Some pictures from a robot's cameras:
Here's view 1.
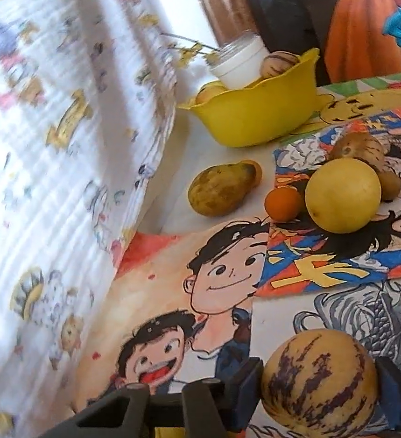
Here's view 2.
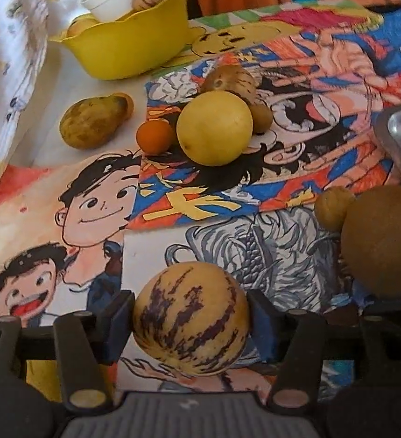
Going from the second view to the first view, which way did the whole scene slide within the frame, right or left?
right
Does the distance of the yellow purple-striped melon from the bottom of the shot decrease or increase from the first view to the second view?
increase
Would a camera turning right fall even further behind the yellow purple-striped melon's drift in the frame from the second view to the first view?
no
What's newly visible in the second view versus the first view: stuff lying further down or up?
down
